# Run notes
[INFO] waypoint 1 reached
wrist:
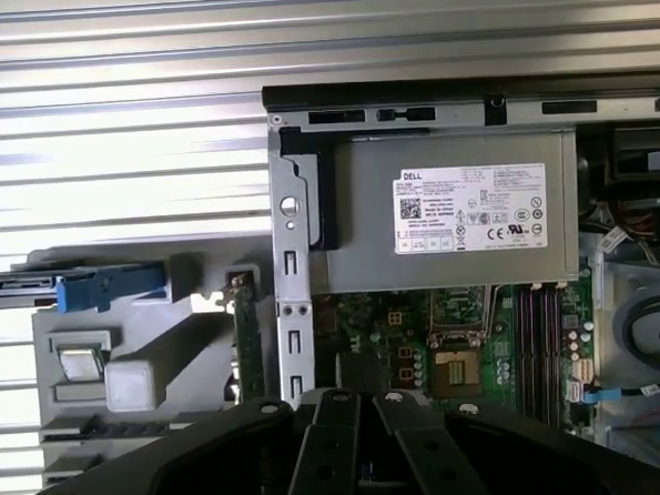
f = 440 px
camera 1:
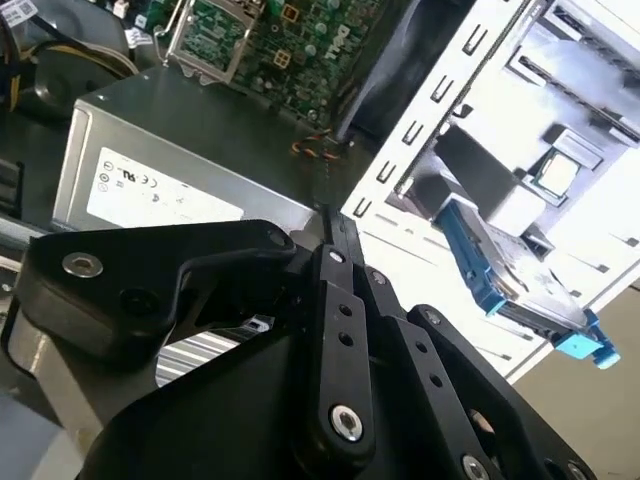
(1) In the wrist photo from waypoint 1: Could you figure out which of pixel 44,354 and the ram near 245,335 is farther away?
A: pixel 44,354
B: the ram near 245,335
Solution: A: pixel 44,354
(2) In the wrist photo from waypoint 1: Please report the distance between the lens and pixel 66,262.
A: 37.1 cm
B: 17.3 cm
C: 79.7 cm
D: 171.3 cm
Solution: A: 37.1 cm
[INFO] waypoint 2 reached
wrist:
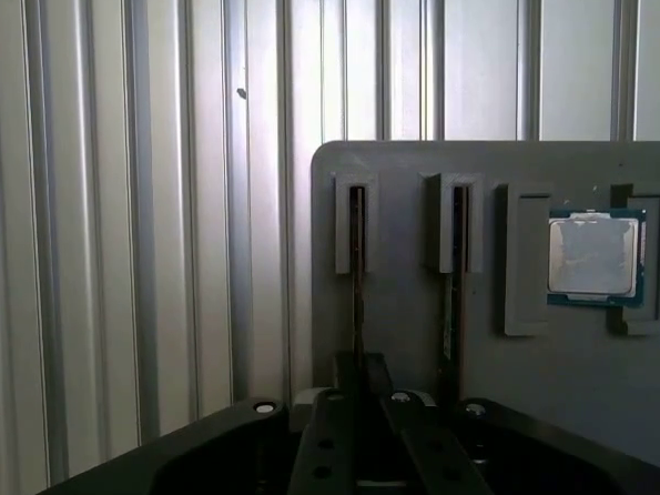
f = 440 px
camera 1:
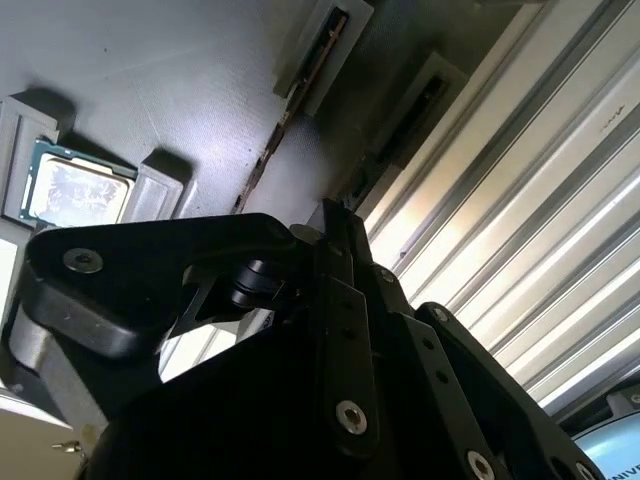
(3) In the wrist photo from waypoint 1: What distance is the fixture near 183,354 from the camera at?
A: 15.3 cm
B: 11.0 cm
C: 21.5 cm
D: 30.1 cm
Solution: D: 30.1 cm
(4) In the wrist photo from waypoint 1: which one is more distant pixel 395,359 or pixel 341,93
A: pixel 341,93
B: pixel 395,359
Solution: B: pixel 395,359
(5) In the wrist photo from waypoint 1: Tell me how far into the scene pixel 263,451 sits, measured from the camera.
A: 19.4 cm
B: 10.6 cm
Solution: B: 10.6 cm
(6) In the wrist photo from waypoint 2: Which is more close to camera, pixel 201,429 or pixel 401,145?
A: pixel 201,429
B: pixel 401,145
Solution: A: pixel 201,429
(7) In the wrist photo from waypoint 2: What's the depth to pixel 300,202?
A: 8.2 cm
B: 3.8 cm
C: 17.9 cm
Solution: C: 17.9 cm
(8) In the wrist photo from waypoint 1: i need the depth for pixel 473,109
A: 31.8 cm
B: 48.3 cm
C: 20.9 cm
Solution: C: 20.9 cm
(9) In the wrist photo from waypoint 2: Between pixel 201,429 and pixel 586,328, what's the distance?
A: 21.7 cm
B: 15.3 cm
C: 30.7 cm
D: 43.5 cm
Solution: B: 15.3 cm
